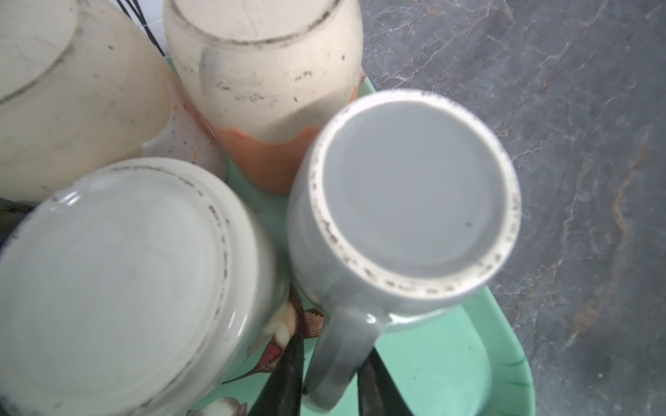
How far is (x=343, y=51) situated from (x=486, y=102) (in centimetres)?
16.6

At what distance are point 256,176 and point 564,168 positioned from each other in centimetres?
23.1

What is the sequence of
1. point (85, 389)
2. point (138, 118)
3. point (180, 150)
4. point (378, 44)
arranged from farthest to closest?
point (378, 44), point (180, 150), point (138, 118), point (85, 389)

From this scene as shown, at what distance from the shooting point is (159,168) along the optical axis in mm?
80

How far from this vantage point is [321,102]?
9.8 centimetres

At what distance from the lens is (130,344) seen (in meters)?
0.064

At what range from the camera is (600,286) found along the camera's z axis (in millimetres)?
155

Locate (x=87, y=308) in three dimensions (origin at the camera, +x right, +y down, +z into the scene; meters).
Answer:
(-0.069, 0.026, 0.066)

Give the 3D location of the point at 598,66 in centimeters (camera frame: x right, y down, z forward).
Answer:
(24.2, -12.2, 21.0)

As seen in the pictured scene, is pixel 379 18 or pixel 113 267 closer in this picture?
pixel 113 267

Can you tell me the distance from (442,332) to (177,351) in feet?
0.457

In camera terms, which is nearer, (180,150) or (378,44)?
(180,150)

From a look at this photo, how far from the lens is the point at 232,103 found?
0.297ft

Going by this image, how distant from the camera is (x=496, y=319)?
0.430 ft

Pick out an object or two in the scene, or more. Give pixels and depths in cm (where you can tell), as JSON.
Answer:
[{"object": "grey mug", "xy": [414, 187]}, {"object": "green tray", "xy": [450, 360], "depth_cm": 13.8}]

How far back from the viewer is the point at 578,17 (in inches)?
8.92

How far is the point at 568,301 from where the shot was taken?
0.152m

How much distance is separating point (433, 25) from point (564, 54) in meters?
0.122
